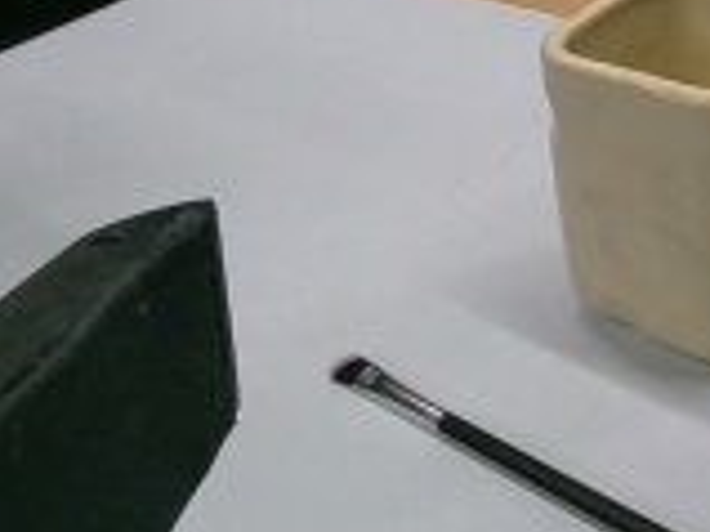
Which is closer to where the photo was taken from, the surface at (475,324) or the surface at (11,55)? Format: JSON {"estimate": "surface at (475,324)"}
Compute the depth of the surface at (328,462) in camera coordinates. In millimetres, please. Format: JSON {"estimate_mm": 324}
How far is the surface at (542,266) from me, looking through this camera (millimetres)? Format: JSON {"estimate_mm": 375}
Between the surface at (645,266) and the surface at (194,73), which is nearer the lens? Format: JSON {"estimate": "surface at (645,266)"}
